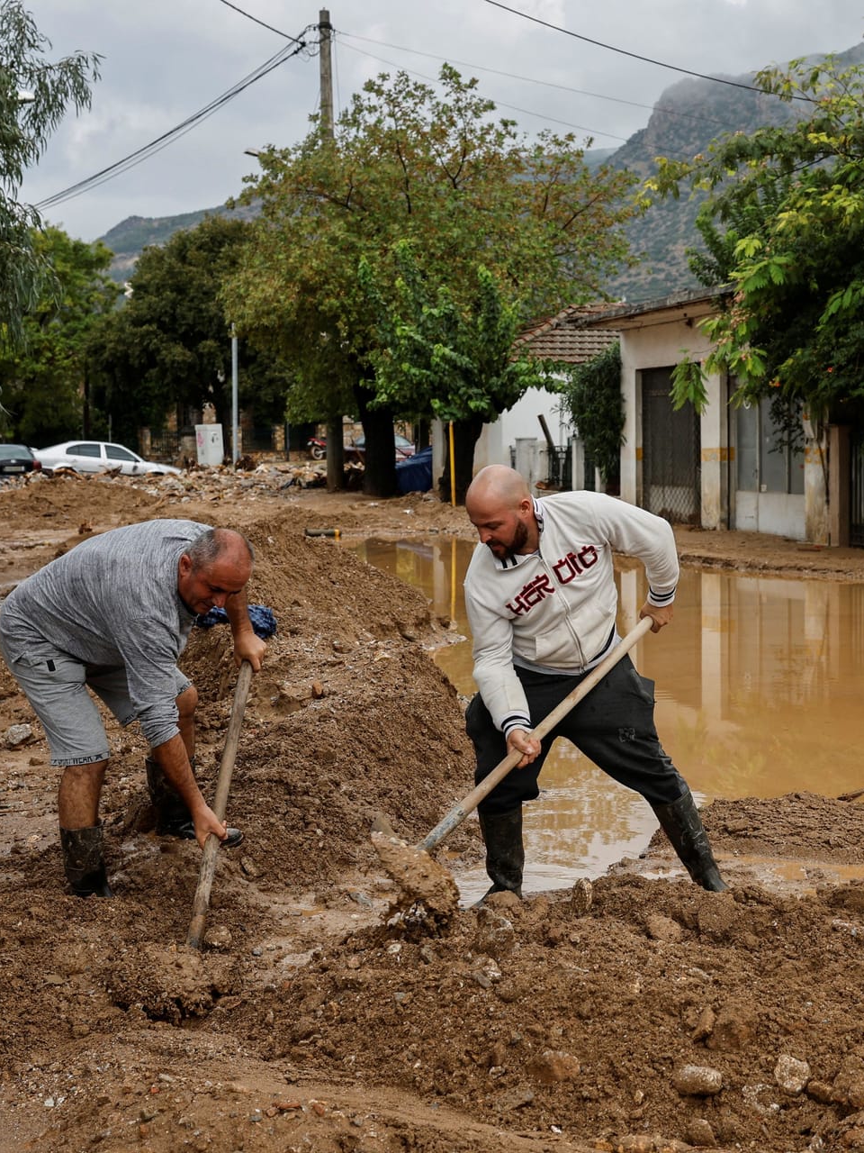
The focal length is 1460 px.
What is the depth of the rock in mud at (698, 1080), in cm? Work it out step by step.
Edges: (673, 1079), (723, 1081)
Physical size ≈ 12.6 cm
Apparent size = √((723 - 673)² + (1081 - 1079)²) = 50 px
Distance = focal length · physical size / apparent size = 1460 · 12.6 / 50 = 367.9 cm
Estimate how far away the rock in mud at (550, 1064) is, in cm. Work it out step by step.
Edges: (527, 1068), (580, 1063)
Physical size ≈ 13.6 cm
Apparent size = √((580 - 527)² + (1068 - 1063)²) = 53 px
Distance = focal length · physical size / apparent size = 1460 · 13.6 / 53 = 374.6 cm
